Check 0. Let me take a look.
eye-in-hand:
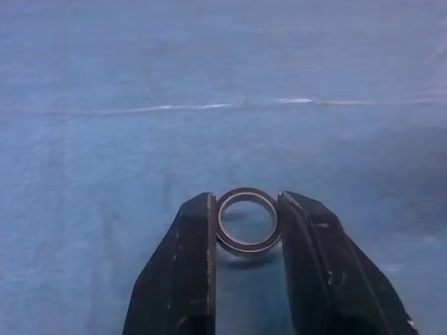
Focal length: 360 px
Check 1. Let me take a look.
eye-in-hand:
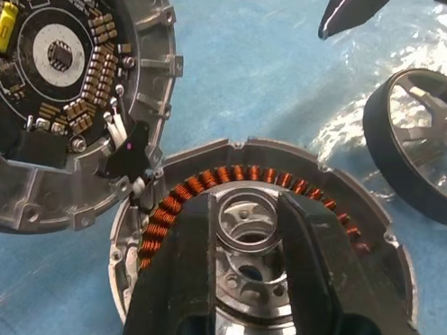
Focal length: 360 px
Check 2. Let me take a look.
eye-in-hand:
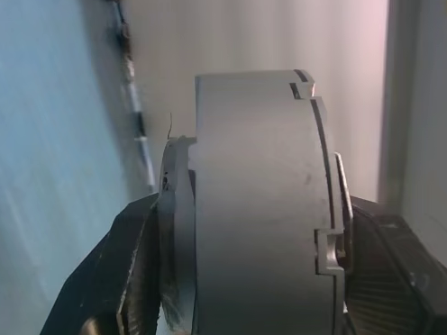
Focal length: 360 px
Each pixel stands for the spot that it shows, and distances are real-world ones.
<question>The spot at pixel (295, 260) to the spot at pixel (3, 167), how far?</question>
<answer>17.3 centimetres</answer>
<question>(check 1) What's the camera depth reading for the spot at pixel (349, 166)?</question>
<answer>18.9 centimetres</answer>
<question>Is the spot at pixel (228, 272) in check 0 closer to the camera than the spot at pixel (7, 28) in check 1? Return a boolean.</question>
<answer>False</answer>
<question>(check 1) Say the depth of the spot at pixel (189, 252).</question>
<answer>6.9 centimetres</answer>
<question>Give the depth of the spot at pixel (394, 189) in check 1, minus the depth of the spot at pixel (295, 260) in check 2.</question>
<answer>9.0 centimetres</answer>
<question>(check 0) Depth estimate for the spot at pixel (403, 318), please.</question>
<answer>6.1 centimetres</answer>
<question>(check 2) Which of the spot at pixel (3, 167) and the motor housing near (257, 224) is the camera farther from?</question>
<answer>The spot at pixel (3, 167)</answer>
